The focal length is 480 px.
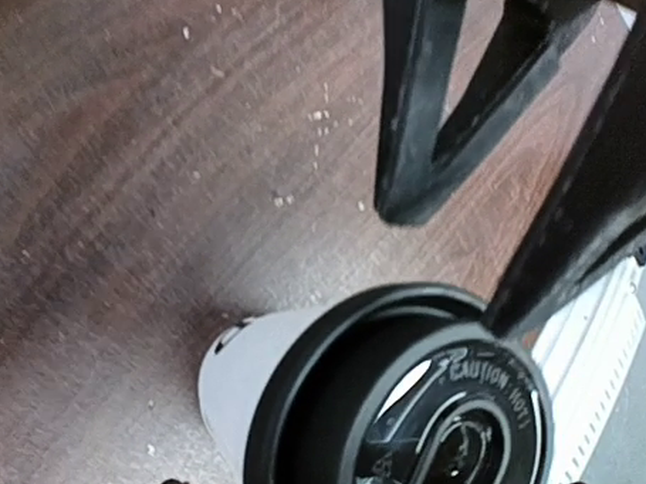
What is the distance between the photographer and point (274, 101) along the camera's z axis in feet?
0.718

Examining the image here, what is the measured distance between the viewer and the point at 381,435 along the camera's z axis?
0.088 metres

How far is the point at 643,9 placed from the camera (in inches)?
1.72

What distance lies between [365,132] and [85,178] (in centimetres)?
13.8

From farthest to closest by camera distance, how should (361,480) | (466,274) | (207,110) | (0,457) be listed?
(466,274) → (207,110) → (0,457) → (361,480)

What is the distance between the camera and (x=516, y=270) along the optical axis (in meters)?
0.073

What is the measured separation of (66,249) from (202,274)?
5.8 centimetres

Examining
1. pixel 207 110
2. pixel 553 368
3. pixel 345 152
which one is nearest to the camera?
pixel 207 110

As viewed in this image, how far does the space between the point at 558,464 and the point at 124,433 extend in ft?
0.970

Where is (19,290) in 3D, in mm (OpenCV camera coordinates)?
(-118, 17, 160)

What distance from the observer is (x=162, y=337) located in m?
0.185

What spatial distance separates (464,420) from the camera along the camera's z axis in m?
0.098

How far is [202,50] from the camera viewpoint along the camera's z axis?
20.4 cm

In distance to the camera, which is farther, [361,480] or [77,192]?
[77,192]

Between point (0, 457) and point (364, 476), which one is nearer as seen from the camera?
point (364, 476)

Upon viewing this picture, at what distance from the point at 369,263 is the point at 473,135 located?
0.136 meters

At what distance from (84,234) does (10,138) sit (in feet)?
0.167

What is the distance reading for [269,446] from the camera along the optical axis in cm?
8.8

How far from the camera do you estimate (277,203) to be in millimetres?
215

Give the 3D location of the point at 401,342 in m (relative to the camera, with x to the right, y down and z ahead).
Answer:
(0.016, 0.020, 0.094)

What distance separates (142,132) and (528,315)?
170 mm

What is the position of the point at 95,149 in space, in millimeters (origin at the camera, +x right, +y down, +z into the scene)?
(-93, -38, 179)

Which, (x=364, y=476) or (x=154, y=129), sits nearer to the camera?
(x=364, y=476)
